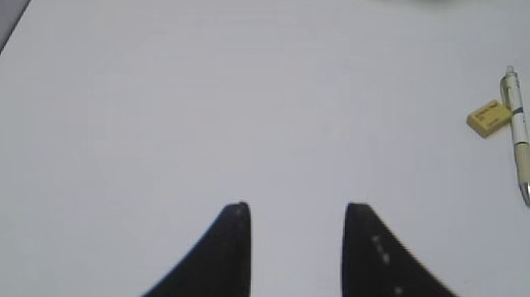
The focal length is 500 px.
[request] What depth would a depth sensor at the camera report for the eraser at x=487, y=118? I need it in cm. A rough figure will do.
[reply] 43 cm.
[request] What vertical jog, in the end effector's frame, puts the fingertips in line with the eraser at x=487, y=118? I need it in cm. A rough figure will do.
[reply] Down 9 cm.
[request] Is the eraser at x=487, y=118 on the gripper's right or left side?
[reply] Right.
